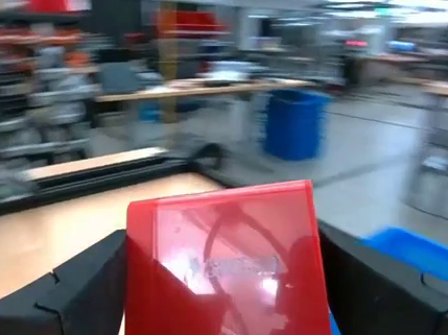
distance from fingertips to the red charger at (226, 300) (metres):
0.03
